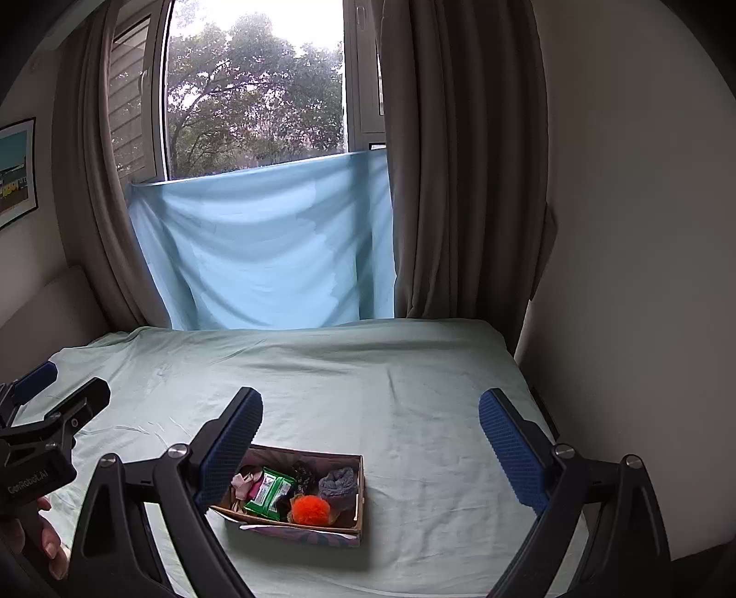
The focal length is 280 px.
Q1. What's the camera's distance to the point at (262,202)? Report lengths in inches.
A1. ~39.5 in

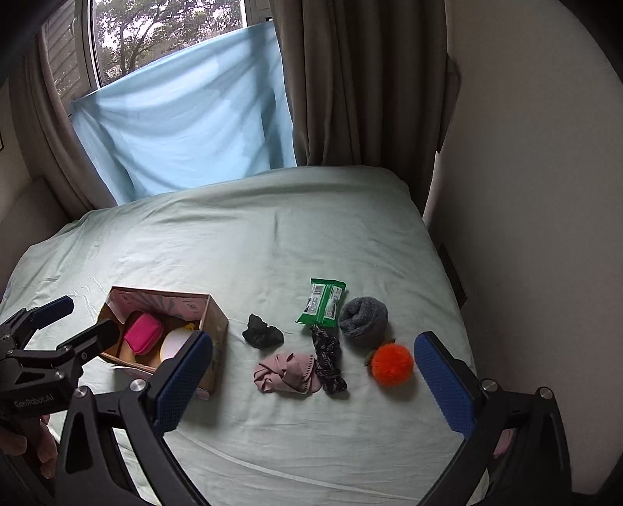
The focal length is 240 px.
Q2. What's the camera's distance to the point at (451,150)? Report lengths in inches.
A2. ~25.4 in

